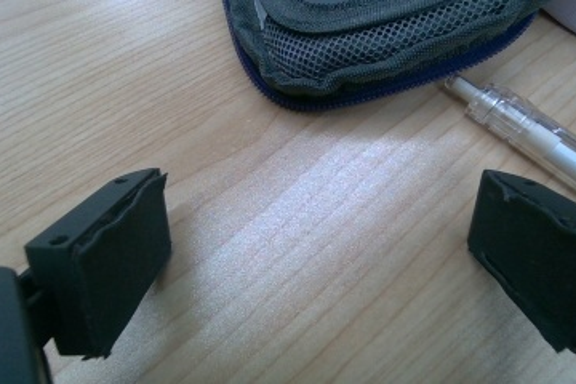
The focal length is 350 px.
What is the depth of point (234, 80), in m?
0.122
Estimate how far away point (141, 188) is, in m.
0.079
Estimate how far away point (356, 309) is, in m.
0.092
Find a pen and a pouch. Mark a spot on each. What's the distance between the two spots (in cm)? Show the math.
Pen: pixel (498, 109), depth: about 11.0 cm
Pouch: pixel (333, 53), depth: about 10.6 cm
Difference in the image plane: about 5.6 cm
Depth difference = 11.0 - 10.6 = 0.4 cm
Total distance = sqrt(difference in the image plane^2 + depth difference^2) = sqrt(5.6^2 + 0.4^2) = 5.6 cm
